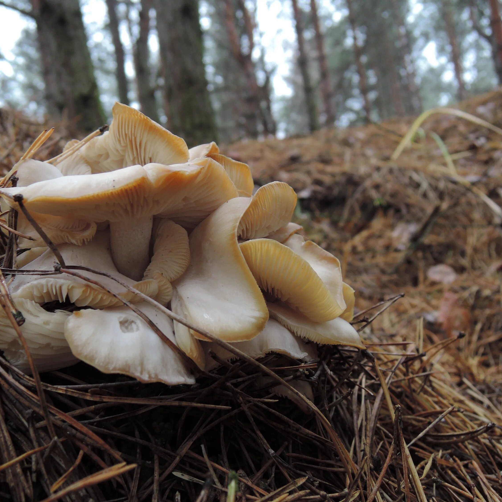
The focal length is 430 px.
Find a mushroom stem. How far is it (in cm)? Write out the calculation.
Pixel: (131, 245)
Edges: (130, 277), (132, 219)
Size in the image = sqrt((132 - 130)^2 + (277 - 219)^2) = 58 px
Real size ≈ 2.2 cm
Distance = focal length * real size / size in the image = 430 * 2.2 / 58 = 16.3 cm
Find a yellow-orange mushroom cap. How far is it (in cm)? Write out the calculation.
Pixel: (132, 143)
Edges: (81, 149), (185, 142)
Size in the image = sqrt((185 - 81)^2 + (149 - 142)^2) = 104 px
Real size ≈ 3.8 cm
Distance = focal length * real size / size in the image = 430 * 3.8 / 104 = 15.7 cm
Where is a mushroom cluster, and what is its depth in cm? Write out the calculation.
Pixel: (163, 259)
Edges: (18, 240), (351, 288)
Size in the image = sqrt((351 - 18)^2 + (288 - 240)^2) = 336 px
Real size ≈ 11.7 cm
Distance = focal length * real size / size in the image = 430 * 11.7 / 336 = 15.0 cm
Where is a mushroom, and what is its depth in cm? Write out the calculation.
Pixel: (133, 202)
Edges: (4, 196), (236, 194)
Size in the image = sqrt((236 - 4)^2 + (196 - 194)^2) = 232 px
Real size ≈ 7.6 cm
Distance = focal length * real size / size in the image = 430 * 7.6 / 232 = 14.1 cm
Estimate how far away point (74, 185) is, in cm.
12.8
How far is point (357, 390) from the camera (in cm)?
19.6
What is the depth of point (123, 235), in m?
0.160
